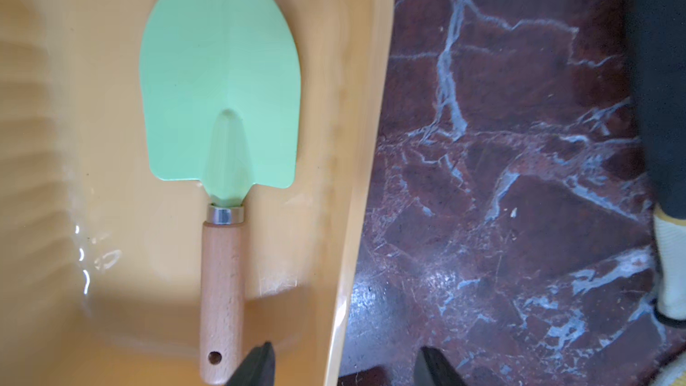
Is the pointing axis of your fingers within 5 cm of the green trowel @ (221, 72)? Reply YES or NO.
NO.
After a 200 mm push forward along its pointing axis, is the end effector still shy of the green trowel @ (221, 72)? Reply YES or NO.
NO.
